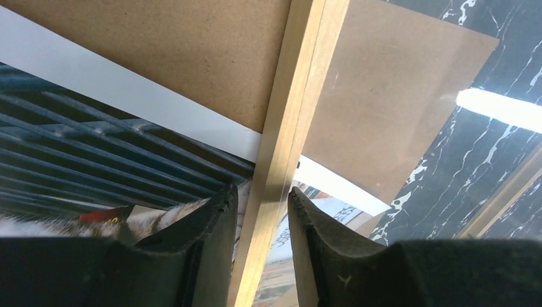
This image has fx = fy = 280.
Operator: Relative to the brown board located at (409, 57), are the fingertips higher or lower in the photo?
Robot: Lower.
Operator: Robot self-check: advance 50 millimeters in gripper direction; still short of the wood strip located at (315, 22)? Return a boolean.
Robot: False
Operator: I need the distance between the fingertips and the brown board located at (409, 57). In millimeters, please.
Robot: 105 millimeters.
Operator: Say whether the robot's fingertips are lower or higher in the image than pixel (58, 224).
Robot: Higher.
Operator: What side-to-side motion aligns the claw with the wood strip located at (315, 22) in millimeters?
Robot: Right: 21 millimeters.
